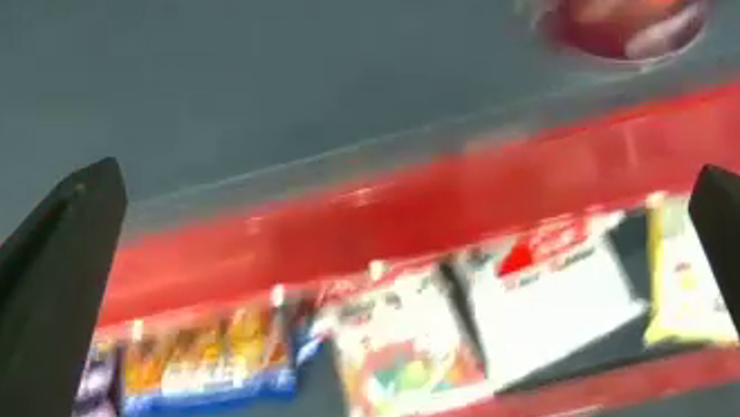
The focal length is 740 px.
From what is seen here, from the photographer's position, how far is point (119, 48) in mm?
303

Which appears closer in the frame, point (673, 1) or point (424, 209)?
point (673, 1)

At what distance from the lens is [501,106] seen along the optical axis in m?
0.250

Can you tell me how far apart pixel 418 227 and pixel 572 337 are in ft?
1.253

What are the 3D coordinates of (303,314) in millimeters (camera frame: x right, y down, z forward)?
(-59, 96, 654)

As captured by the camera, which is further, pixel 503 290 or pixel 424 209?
pixel 503 290

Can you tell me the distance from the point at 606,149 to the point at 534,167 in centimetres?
2.5

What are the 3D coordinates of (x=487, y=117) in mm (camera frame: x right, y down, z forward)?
(40, -30, 249)

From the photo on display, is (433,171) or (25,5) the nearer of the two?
(433,171)

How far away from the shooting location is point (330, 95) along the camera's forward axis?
0.878 ft

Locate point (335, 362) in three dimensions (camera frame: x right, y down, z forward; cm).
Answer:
(-3.0, 13.5, 63.7)

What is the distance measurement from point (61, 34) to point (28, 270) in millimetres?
252

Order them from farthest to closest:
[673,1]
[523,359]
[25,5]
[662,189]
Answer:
[523,359], [25,5], [662,189], [673,1]

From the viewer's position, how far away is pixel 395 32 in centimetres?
27.5

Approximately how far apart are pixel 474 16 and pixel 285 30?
0.240ft

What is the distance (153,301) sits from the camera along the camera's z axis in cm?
27.9

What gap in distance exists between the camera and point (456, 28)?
0.885 feet

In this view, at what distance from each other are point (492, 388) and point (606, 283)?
0.129 meters

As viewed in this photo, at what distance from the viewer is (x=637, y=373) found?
1.980ft

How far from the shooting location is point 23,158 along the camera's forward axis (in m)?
0.286

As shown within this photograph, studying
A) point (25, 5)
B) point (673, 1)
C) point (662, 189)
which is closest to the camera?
point (673, 1)

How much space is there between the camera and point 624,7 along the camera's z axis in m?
0.231

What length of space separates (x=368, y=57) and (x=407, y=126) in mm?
36
